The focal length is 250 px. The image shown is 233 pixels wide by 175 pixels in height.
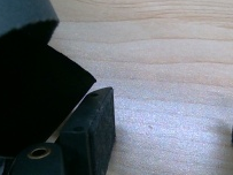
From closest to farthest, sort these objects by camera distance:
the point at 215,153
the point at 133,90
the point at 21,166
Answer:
the point at 21,166, the point at 215,153, the point at 133,90

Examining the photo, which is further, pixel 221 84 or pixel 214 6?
pixel 214 6

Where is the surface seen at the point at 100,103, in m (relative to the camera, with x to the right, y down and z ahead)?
(-0.005, 0.005, 0.083)

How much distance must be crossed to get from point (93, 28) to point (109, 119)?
73 millimetres

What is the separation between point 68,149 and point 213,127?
0.07 meters

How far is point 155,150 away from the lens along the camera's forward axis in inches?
4.13

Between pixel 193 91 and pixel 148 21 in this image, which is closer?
pixel 193 91

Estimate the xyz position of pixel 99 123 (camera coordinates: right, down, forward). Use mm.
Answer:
(-5, 11, 74)

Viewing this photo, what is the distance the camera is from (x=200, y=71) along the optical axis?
4.82 inches

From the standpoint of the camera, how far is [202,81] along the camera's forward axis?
0.12 metres

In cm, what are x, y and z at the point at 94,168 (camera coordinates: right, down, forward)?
(-0.6, 2.2, 6.9)

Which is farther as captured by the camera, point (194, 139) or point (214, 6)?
point (214, 6)

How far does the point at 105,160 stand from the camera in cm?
8.0

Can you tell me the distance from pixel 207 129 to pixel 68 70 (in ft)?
0.22

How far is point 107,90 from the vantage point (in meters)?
0.09

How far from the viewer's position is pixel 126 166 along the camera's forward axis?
0.338 ft

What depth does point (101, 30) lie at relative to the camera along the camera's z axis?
14.5 centimetres

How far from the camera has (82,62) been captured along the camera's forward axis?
0.13 metres

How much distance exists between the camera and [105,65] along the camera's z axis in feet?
0.43

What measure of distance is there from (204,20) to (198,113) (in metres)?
0.06

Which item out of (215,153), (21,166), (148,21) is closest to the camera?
(21,166)

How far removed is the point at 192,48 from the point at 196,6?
0.03 metres

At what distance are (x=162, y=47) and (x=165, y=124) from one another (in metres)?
0.04
